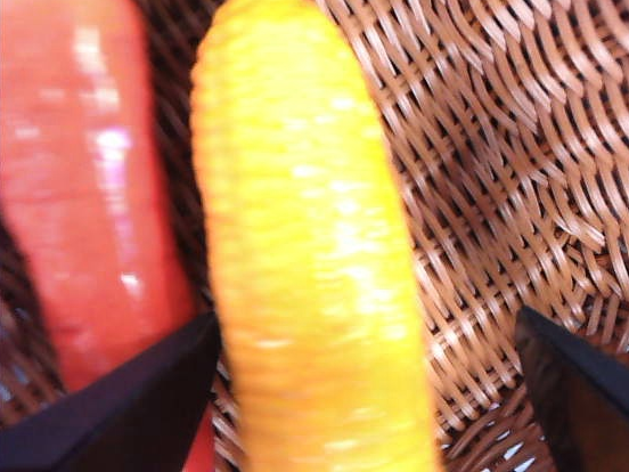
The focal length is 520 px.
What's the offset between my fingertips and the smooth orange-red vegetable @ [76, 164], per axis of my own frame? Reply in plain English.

The three-part move needed to put the fingertips on the smooth orange-red vegetable @ [76, 164] is 6.1 cm left, 4.0 cm up and 0.3 cm back.

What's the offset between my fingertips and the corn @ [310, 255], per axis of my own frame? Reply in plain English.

The three-part move needed to put the fingertips on the corn @ [310, 255] is 1.3 cm left, 2.4 cm up and 1.3 cm back.

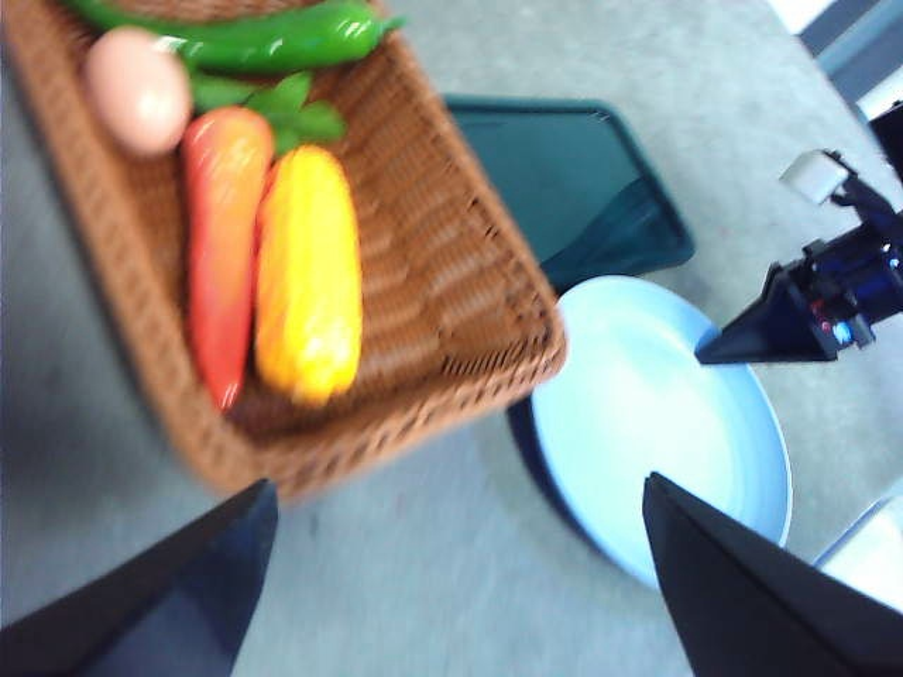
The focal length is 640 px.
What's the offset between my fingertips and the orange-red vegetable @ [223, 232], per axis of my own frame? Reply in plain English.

The three-part move needed to put the fingertips on the orange-red vegetable @ [223, 232] is 10.8 cm left, 1.5 cm up and 18.3 cm forward.

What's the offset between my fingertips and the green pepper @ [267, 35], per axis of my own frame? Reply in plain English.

The three-part move needed to put the fingertips on the green pepper @ [267, 35] is 10.7 cm left, 10.3 cm up and 28.2 cm forward.

